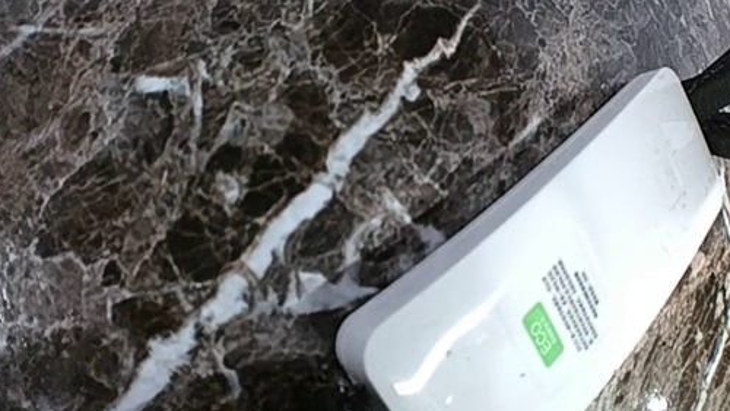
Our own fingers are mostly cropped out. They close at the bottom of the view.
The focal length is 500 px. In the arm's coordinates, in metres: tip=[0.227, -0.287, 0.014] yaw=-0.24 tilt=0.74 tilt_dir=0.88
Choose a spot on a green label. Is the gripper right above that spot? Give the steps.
Green label: pixel (538, 322)
Going straight down, the gripper lands at: (333, 401)
Error right in the picture ≈ 0.040 m
Error up in the picture ≈ 0.015 m
Picture right, in the arm's axes = (cos(yaw), sin(yaw)) = (cos(-0.24), sin(-0.24)) = (0.971, -0.238)
Picture up, in the arm's axes = (-sin(yaw), cos(yaw)) = (0.238, 0.971)
Move = error right × picture right + error up × picture up = 0.040 × (0.971, -0.238) + 0.015 × (0.238, 0.971) = (0.042, 0.005) m
New position = tip + move = (0.227, -0.287) + (0.042, 0.005) = (0.269, -0.282) m
Length of the move = √(0.042² + 0.005²) = 0.042 m
Lined up (within 0.02 m)? 0.042 ≥ 0.02, so no
